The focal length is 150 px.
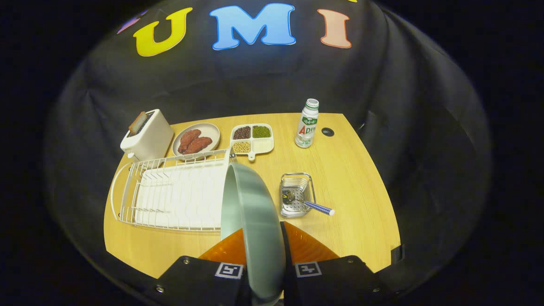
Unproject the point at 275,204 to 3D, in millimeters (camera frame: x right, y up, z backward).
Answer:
(11, -159, -392)

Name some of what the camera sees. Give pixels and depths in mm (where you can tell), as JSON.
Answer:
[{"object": "spoon", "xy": [316, 207]}, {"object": "green-labelled bottle", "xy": [307, 124], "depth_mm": 446}, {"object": "white wire dish rack", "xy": [173, 195]}, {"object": "wooden table", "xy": [355, 191], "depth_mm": 415}, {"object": "white toaster", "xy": [147, 135], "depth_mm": 393}, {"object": "small metal basket", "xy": [296, 194], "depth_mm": 386}]

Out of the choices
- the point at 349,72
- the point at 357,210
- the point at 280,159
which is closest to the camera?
the point at 357,210

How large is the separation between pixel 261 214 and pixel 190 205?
1.241 ft

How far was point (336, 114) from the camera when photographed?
0.713m

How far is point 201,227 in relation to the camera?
0.322 m

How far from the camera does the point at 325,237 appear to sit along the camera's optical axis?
12.68 inches

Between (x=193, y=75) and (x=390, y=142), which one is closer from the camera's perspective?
(x=193, y=75)

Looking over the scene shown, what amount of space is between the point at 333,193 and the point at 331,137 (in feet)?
0.906

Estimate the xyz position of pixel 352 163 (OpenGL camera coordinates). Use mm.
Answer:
(286, -36, -490)

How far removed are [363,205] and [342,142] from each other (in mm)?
292

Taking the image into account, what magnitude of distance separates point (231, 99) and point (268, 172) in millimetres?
474

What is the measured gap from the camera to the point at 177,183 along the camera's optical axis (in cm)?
41.5

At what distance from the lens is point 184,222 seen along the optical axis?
0.330 meters

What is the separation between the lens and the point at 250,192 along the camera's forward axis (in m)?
0.105

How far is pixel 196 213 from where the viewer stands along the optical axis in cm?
35.3

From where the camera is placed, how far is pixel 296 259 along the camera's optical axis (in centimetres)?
6.9

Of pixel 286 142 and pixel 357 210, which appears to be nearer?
pixel 357 210
